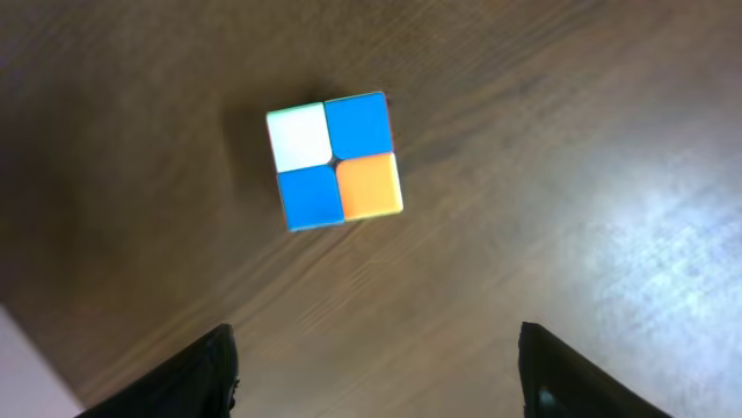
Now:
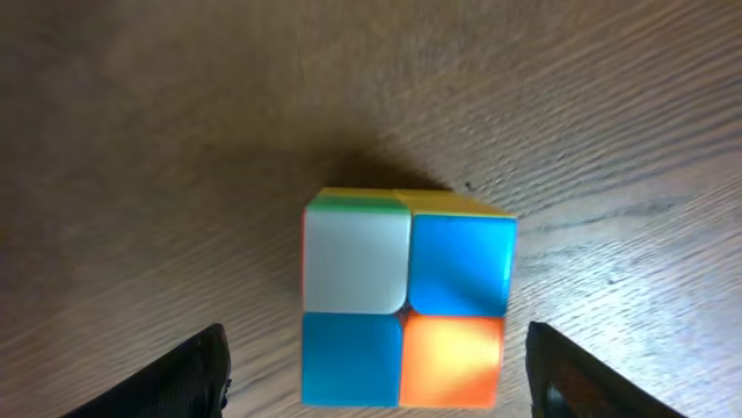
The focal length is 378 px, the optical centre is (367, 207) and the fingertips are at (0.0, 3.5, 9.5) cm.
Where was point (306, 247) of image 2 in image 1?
[271, 136]
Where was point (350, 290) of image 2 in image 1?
[300, 155]
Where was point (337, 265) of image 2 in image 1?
[290, 141]
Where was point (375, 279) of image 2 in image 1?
[312, 145]
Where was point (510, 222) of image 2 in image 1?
[379, 94]
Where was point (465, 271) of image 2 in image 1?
[361, 129]
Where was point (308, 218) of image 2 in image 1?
[268, 118]
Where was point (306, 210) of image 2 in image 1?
[267, 115]
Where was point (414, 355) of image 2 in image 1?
[345, 185]
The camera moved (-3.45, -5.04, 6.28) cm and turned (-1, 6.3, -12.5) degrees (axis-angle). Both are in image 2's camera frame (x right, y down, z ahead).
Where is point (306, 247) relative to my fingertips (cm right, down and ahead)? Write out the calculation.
In image 1: (271, 136)
Lens distortion: small
With the camera's turn undone = (271, 136) rotated by (1, -6.3, 12.5) degrees = (244, 102)
Shift in y = 102 - 247 = -145 px
Pixels from centre = 102 - 207 = -105 px
Depth = (focal length * move down - pixels from centre * move ahead) / shift = (378 * (-5.04) - (-105) * 6.28) / (-145) = (-1905.12 - (-659.4)) / (-145) = -1245.72 / (-145) = 8.6 cm
Right of the camera = (x - centre x) * depth / focal length = (306 - 367) * 8.6 / 378 = -1.4 cm
Down from the camera = (y - centre y) * depth / focal length = (247 - 207) * 8.6 / 378 = 0.9 cm
From the fingertips = (right, down, depth) - fingertips = (-1.4, 0.9, 8.6) - (0.0, 3.5, 9.5) = (-1.4, -2.6, -0.9) cm
Would the fingertips close on that exact spot? no
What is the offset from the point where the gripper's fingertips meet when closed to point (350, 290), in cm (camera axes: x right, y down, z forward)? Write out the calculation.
In image 1: (300, 155)
Lens distortion: small
With the camera's turn undone = (300, 155) rotated by (1, -6.3, 12.5) degrees = (270, 129)
Shift in y = 129 - 290 = -161 px
Pixels from centre = 129 - 207 = -78 px
Depth = (focal length * move down - pixels from centre * move ahead) / shift = (378 * (-5.04) - (-78) * 6.28) / (-161) = (-1905.12 - (-489.84)) / (-161) = -1415.28 / (-161) = 8.8 cm
Right of the camera = (x - centre x) * depth / focal length = (350 - 367) * 8.8 / 378 = -0.4 cm
Down from the camera = (y - centre y) * depth / focal length = (290 - 207) * 8.8 / 378 = 1.9 cm
From the fingertips = (right, down, depth) - fingertips = (-0.4, 1.9, 8.8) - (0.0, 3.5, 9.5) = (-0.4, -1.6, -0.7) cm
Would the fingertips close on that exact spot? maybe
